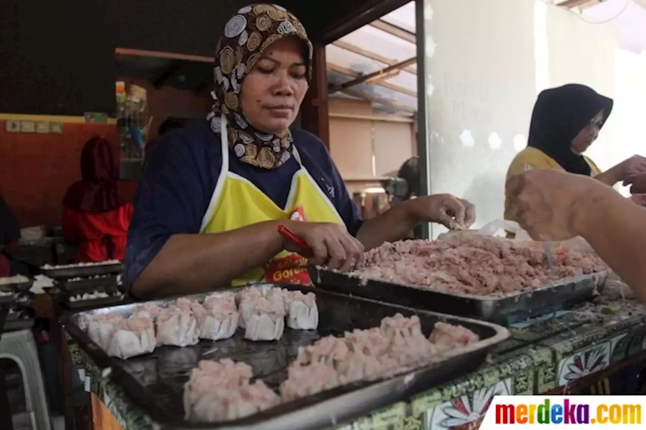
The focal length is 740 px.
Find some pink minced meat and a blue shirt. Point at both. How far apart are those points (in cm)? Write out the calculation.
Pink minced meat: pixel (473, 265), depth ≈ 125.6 cm
Blue shirt: pixel (197, 180), depth ≈ 151.9 cm
Gap in the image plane ≈ 53.9 cm
Depth gap = 151.9 − 125.6 = 26.3 cm
Total distance = √(gap in the image plane² + depth gap²) = √(53.9² + 26.3²) = 60.0 cm
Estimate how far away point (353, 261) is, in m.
1.31
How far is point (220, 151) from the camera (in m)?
1.59
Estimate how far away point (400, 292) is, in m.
1.20
